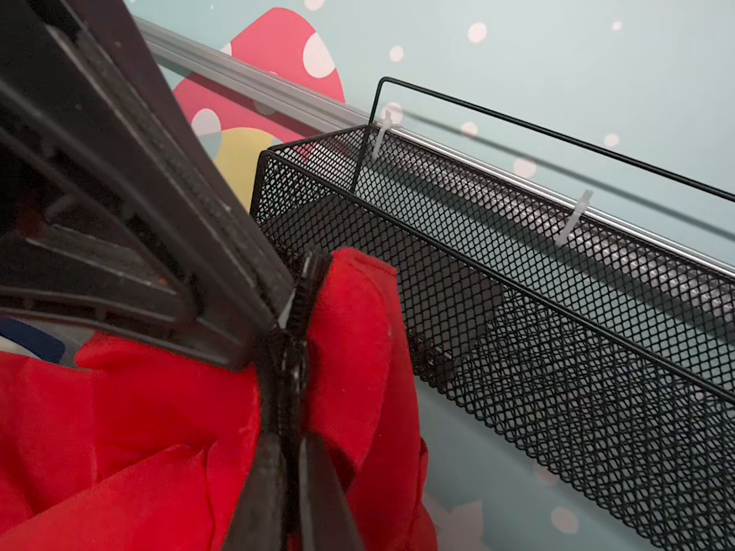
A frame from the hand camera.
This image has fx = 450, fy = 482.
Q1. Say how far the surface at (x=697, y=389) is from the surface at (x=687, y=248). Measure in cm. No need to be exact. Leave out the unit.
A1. 18

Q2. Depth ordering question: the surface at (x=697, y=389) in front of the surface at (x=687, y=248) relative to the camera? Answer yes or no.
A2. yes

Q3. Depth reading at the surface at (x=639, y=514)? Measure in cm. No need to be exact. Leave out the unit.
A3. 26

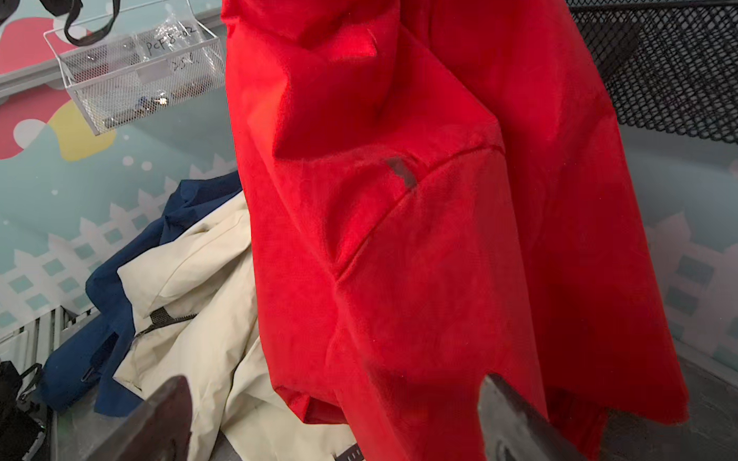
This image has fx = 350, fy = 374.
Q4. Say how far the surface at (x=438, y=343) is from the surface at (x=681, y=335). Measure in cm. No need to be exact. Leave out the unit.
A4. 54

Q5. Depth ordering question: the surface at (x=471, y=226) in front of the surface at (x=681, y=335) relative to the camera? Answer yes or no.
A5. yes

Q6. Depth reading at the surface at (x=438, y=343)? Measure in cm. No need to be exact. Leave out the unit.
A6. 15

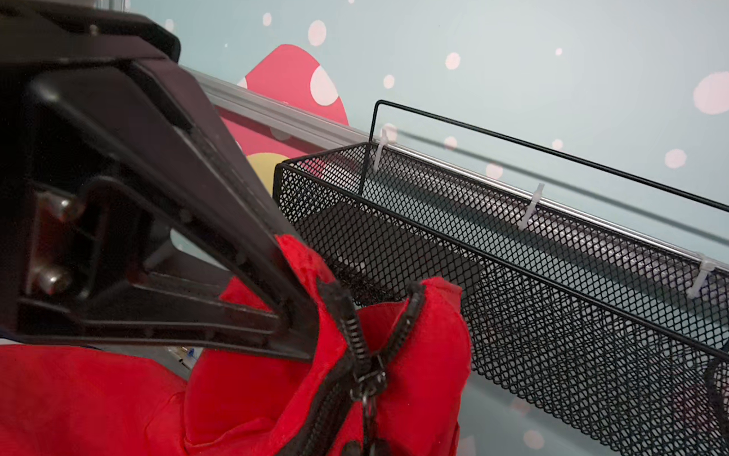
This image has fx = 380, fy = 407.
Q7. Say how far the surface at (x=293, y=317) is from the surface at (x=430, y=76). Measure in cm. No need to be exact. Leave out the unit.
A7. 39

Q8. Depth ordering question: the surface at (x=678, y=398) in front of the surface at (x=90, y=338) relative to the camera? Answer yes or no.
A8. no

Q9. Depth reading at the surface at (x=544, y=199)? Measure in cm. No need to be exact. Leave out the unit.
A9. 37

